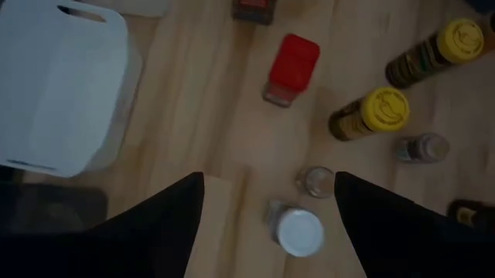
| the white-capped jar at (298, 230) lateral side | right |
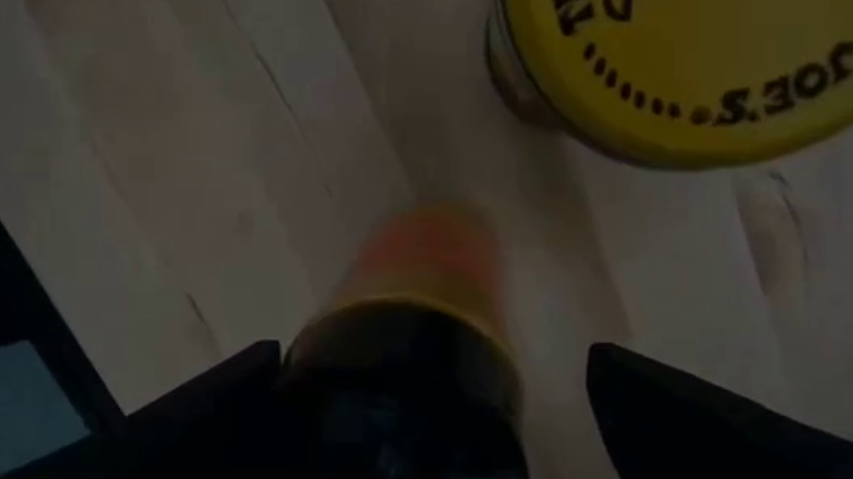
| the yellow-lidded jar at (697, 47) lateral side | right |
